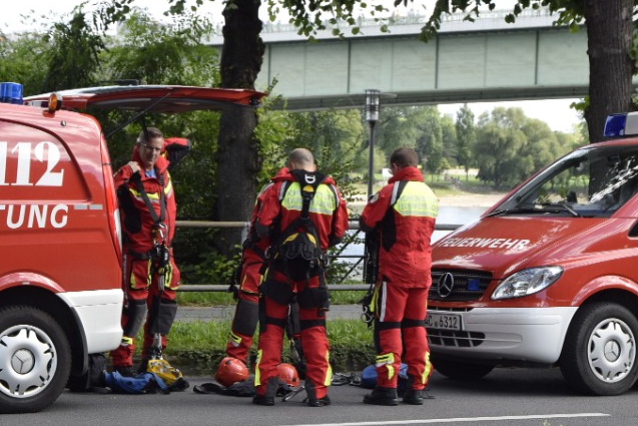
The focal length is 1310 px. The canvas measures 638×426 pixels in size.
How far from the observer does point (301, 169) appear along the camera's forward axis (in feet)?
30.3

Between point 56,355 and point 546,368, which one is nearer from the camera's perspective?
point 56,355

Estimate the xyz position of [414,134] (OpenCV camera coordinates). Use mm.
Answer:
(5593, -4592, 77009)

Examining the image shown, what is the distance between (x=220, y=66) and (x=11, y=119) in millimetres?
12889

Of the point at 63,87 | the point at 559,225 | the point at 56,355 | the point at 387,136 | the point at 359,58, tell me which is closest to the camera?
the point at 56,355

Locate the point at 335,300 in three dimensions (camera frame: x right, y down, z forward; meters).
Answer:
(0.21, 1.16, 17.35)

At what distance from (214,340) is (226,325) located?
1.00 metres

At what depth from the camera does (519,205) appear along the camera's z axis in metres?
10.9

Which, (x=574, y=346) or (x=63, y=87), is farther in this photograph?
(x=63, y=87)

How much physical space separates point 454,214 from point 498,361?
41.4m

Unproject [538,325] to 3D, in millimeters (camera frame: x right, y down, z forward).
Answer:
(1598, 818, 9532)

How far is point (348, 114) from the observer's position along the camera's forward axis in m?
48.7

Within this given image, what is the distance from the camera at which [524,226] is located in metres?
10.4

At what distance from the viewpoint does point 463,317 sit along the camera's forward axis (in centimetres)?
982

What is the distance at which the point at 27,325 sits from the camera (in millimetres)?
8481

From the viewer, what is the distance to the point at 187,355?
10.9 m

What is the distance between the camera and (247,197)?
20772mm

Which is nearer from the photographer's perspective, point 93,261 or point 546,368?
point 93,261

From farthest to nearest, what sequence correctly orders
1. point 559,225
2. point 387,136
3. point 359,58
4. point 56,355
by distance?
point 387,136 > point 359,58 > point 559,225 > point 56,355

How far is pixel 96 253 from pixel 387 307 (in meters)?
2.09

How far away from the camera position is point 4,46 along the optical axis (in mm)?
24364

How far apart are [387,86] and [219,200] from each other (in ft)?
63.4

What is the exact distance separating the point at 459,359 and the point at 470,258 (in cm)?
81
